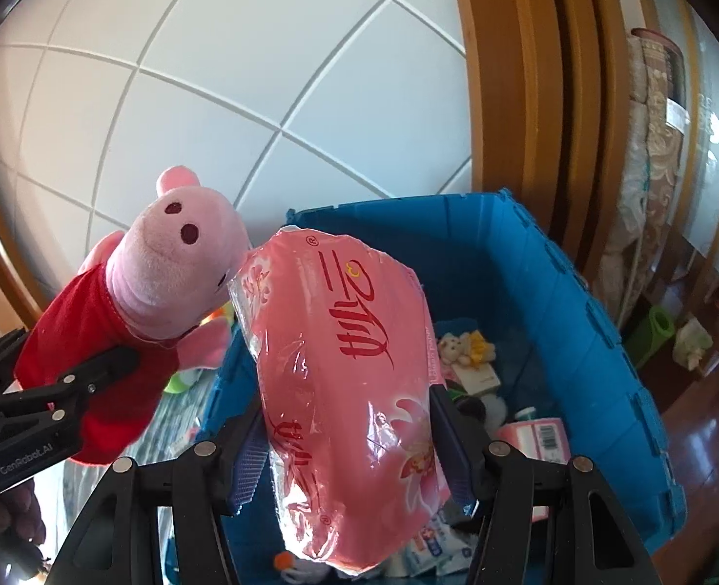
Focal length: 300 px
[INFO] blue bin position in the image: column 598, row 347
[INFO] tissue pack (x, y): column 344, row 391
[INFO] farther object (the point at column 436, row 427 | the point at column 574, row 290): the point at column 574, row 290
